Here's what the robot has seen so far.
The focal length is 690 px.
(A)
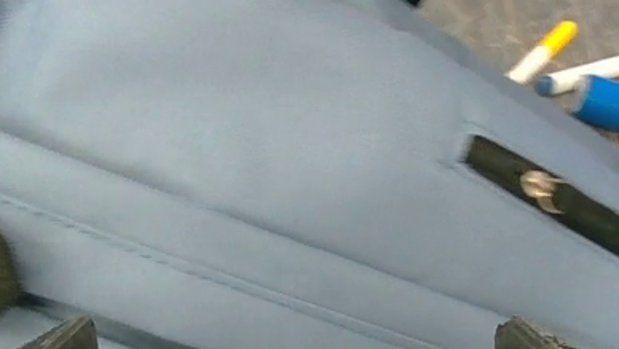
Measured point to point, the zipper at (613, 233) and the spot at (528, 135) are 5.2 cm apart.
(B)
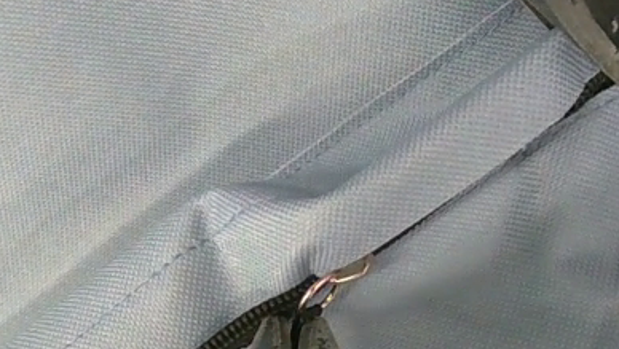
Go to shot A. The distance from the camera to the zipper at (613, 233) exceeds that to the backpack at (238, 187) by 3.9 cm.
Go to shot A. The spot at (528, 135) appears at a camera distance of 26.0 cm.
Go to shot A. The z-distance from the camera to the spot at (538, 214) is 25.5 cm.
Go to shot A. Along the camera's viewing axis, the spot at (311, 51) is 23.9 cm out.
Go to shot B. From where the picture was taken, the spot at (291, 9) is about 16.5 cm away.
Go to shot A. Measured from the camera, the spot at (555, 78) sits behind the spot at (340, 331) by 21.6 cm.
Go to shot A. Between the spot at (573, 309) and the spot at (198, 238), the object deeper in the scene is the spot at (573, 309).
